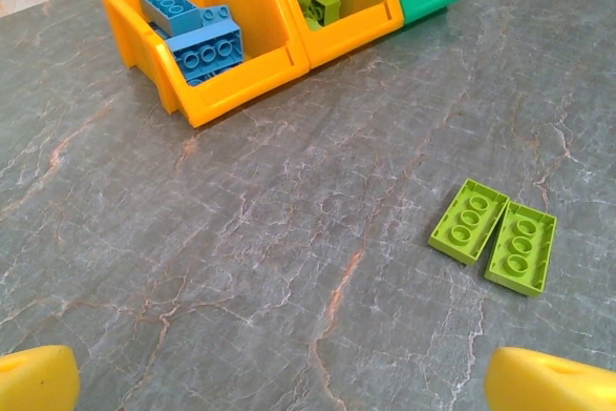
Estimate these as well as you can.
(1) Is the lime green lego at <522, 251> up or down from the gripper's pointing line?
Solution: down
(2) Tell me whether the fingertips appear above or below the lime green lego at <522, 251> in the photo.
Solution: below
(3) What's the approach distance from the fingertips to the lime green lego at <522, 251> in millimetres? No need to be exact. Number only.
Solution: 161
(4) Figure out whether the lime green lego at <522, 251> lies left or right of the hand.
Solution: right
